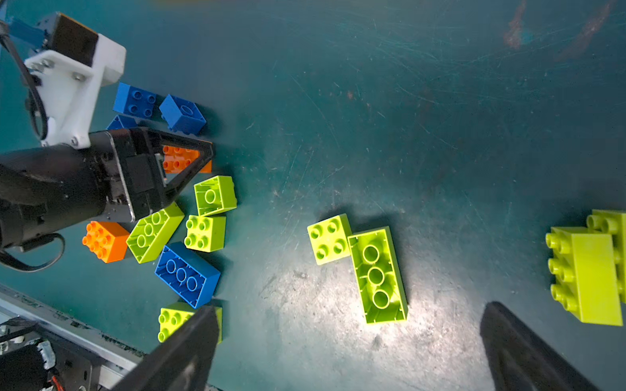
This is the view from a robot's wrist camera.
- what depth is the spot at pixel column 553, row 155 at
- 17.6 centimetres
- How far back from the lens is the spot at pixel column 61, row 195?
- 19.4 centimetres
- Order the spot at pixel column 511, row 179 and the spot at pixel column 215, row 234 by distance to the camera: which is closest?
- the spot at pixel column 511, row 179
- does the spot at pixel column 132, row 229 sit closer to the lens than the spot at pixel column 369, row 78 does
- no
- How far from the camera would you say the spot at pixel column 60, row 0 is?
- 43.0 centimetres
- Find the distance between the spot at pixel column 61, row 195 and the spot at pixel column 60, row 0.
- 43.2 centimetres
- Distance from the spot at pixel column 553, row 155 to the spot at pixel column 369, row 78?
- 15.2 centimetres
